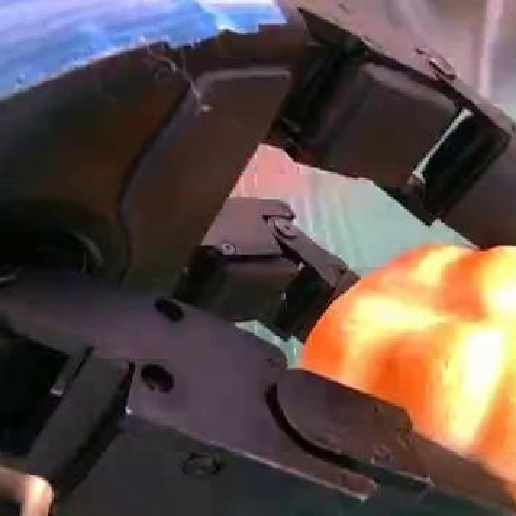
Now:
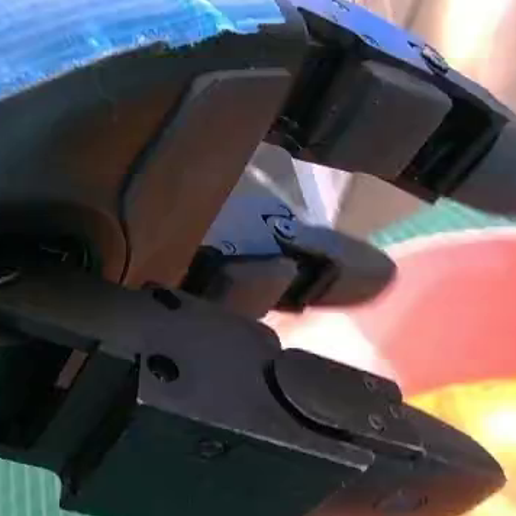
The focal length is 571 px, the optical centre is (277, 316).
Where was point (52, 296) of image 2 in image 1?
on the gripper
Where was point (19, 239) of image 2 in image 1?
on the gripper
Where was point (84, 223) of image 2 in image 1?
on the gripper
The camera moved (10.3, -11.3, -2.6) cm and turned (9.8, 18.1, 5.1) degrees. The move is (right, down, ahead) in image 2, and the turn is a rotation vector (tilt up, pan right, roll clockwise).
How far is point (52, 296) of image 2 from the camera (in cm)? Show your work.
Same point in image 1: it moves with the camera, so can't triangulate
Estimated depth ≈ 6.1 cm
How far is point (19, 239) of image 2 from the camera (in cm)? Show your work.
Same point in image 1: it moves with the camera, so can't triangulate
Estimated depth ≈ 6.2 cm
